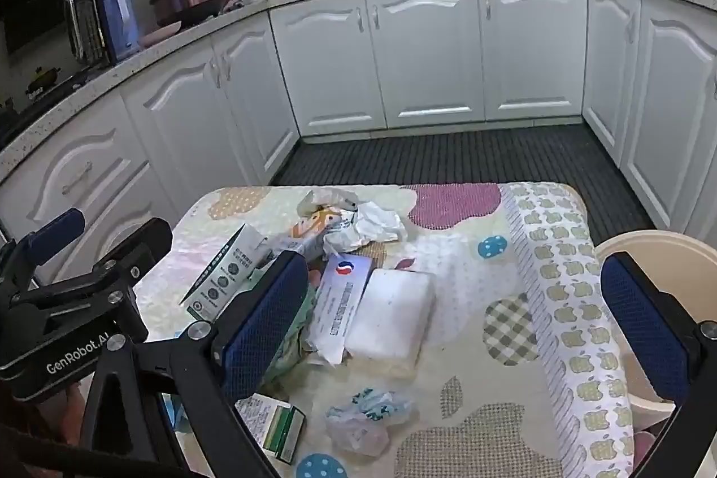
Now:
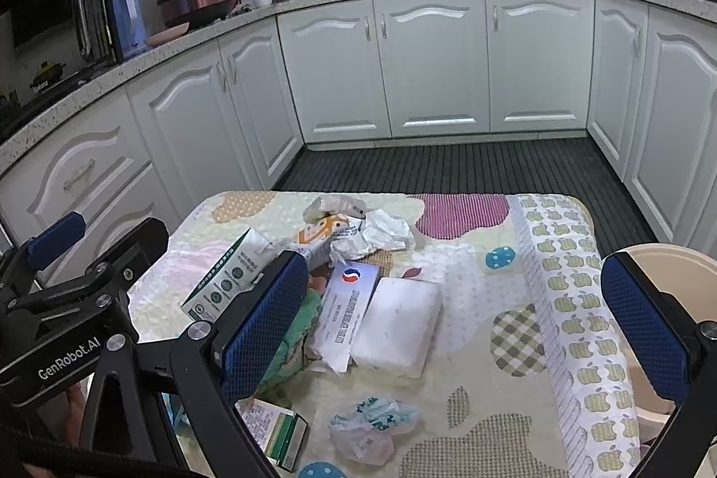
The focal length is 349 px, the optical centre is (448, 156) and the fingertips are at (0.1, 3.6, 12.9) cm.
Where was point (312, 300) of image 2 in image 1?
[306, 293]
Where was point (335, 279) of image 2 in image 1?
[329, 272]
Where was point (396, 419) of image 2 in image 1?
[390, 409]
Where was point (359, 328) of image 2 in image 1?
[353, 320]
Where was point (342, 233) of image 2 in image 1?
[334, 225]
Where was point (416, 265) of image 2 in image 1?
[409, 256]
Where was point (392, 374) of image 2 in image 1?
[386, 365]
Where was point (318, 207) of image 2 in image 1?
[311, 201]
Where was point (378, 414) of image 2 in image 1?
[372, 404]
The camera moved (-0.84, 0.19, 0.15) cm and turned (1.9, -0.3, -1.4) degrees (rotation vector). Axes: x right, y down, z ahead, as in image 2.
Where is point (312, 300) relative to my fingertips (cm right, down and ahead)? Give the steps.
Same point in image 1: (306, 293)
Lens distortion: too large to triangulate
Depth: about 27.8 cm
Right of the camera: about -12.3 cm
Down from the camera: about 12.9 cm
From the fingertips = (right, down, depth) - fingertips = (-12.3, 12.9, 27.8) - (0.1, 3.6, 12.9) = (-12.4, 9.3, 14.9) cm
Between the fingers? no
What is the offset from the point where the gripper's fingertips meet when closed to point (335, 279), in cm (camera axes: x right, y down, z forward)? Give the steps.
Same point in image 1: (329, 272)
Lens distortion: small
Without the rotation = (329, 272) rotated by (-1.9, 0.3, 1.4) degrees = (327, 282)
Disparity in x = 327 - 335 = -8 px, too small to triangulate
Depth: about 31.6 cm
Right of the camera: about -11.1 cm
Down from the camera: about 12.1 cm
From the fingertips = (right, down, depth) - fingertips = (-11.1, 12.1, 31.6) - (0.1, 3.6, 12.9) = (-11.2, 8.5, 18.7) cm
Between the fingers? no
